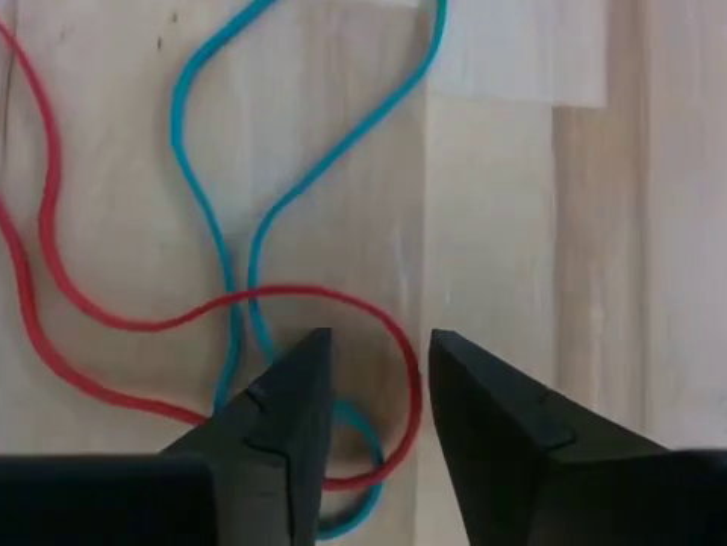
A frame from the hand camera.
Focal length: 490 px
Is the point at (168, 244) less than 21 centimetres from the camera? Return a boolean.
true
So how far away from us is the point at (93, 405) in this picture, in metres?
approx. 0.100 metres
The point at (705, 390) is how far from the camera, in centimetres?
approx. 12.2 centimetres
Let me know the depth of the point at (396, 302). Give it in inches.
approx. 4.3 inches
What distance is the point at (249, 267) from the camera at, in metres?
approx. 0.105 metres
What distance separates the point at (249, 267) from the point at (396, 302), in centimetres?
approx. 3.3 centimetres
